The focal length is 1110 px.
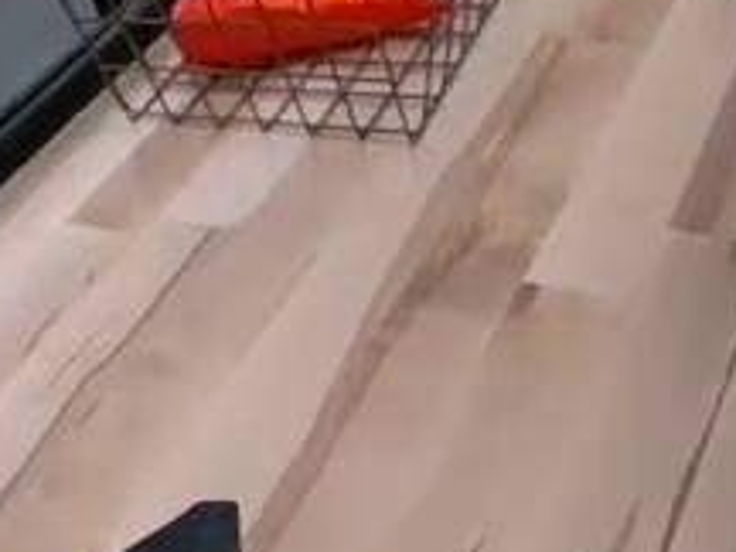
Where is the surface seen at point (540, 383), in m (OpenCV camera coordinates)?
(0.061, 0.038, 0.385)

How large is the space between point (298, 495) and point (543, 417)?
0.287ft

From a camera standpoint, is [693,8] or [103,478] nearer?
[103,478]

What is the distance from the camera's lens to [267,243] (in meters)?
0.474

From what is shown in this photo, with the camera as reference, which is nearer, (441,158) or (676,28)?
(441,158)

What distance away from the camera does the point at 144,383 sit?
42.4 centimetres

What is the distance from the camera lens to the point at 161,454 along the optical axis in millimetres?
395

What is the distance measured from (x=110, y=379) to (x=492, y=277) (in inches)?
6.03

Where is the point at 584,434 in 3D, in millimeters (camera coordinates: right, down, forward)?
(72, 53, 364)

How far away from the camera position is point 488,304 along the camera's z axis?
0.420 metres

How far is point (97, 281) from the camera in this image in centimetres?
47.7

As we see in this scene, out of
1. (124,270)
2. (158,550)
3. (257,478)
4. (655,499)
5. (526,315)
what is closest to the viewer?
(158,550)

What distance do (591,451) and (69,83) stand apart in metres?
0.357

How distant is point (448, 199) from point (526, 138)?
0.052 m

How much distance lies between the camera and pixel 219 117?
1.824ft

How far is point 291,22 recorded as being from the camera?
56.7 cm

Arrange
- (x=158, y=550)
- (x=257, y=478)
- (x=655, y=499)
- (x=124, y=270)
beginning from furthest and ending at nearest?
(x=124, y=270), (x=257, y=478), (x=655, y=499), (x=158, y=550)

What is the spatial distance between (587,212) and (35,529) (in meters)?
0.243

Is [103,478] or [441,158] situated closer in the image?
[103,478]

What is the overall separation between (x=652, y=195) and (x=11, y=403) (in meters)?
0.267

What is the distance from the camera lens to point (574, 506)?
0.344 meters

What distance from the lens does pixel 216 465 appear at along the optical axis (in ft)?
1.269

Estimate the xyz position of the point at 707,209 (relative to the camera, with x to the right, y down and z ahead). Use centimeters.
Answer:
(13.5, -2.6, 43.7)
